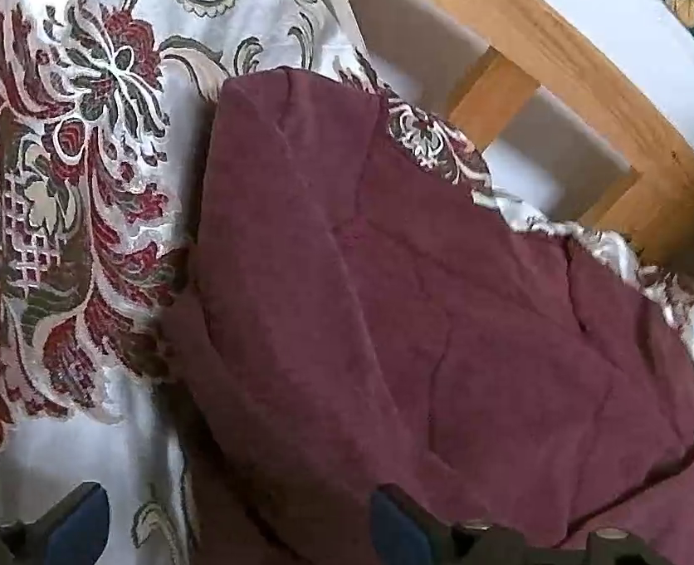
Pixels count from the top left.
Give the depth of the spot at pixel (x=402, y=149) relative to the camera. The spot at pixel (x=402, y=149) sits about 41.0 cm away.
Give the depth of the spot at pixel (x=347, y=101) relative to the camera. The spot at pixel (x=347, y=101) sits about 36.0 cm away.
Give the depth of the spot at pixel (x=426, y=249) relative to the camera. The spot at pixel (x=426, y=249) sits about 36.3 cm away.
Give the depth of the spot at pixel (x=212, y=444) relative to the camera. The spot at pixel (x=212, y=444) sits about 21.9 cm away.
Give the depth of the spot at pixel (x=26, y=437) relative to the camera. The spot at pixel (x=26, y=437) sits about 16.5 cm away.
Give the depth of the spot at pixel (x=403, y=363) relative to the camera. The spot at pixel (x=403, y=363) sits about 28.7 cm away.
